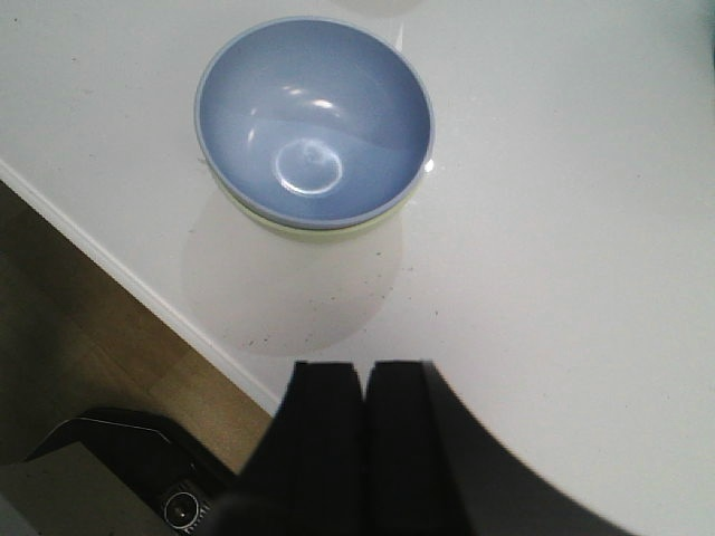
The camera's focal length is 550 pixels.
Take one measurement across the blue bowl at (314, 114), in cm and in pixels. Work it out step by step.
Real size ≈ 13.3 cm
Edges: (196, 123), (431, 123)
Apparent size = 431 − 196 = 235 px
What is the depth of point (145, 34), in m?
0.417
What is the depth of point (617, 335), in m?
0.344
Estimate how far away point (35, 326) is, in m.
1.037
